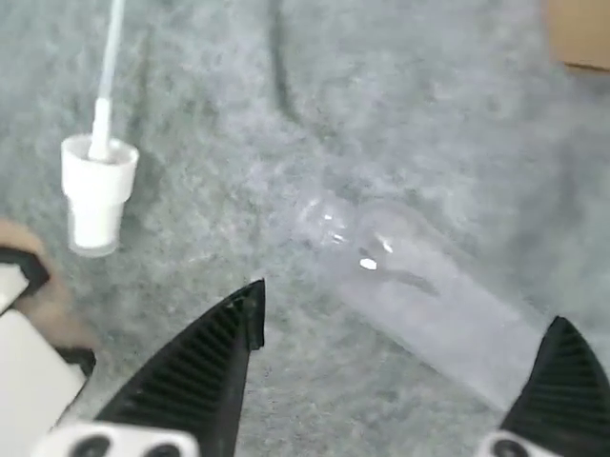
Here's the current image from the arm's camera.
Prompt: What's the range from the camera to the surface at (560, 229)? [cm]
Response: ~17.1 cm

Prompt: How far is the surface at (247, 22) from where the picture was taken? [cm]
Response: ~14.0 cm

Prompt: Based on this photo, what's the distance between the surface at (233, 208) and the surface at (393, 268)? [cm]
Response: ~7.0 cm

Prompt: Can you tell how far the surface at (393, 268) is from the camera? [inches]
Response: ~7.0 in

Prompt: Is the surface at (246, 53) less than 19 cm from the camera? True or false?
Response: true

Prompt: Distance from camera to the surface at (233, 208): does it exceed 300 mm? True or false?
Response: false

